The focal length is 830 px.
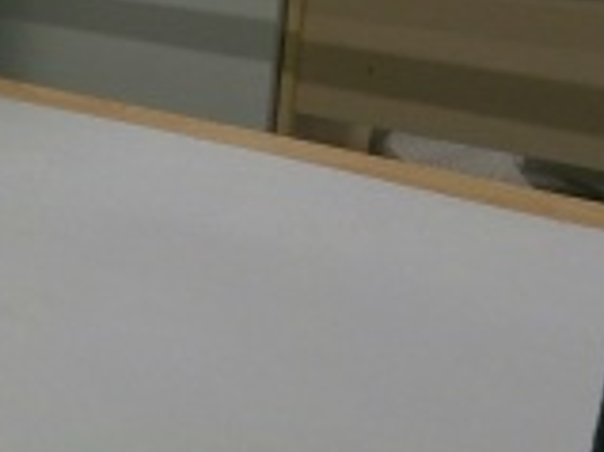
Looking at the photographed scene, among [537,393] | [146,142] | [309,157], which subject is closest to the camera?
[537,393]

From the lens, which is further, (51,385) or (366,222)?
(366,222)

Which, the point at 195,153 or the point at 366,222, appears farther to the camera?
the point at 195,153

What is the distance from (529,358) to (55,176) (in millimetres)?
249

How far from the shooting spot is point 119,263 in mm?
342

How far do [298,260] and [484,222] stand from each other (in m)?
0.107

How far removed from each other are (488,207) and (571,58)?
3.577ft

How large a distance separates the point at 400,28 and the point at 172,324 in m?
1.299

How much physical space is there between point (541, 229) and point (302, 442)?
0.693 feet

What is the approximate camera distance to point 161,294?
32.3cm

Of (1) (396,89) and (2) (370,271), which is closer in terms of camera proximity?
(2) (370,271)

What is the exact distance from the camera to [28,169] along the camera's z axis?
428 millimetres

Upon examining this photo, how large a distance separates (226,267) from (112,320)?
65 mm

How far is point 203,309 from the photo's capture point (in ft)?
1.040

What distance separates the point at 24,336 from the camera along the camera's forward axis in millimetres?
284

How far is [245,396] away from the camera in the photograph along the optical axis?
10.60 inches

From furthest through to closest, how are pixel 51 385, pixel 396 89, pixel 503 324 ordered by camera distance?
1. pixel 396 89
2. pixel 503 324
3. pixel 51 385

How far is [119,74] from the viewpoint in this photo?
1725 mm

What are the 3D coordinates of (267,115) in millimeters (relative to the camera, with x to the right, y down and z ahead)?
(-73, -210, 1629)

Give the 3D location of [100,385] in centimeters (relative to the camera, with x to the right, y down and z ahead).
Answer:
(-6.7, 5.3, 26.4)

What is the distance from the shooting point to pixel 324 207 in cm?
42.1

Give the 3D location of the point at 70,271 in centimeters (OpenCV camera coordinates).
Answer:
(-9.6, 1.9, 33.2)

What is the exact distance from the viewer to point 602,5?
1408 mm
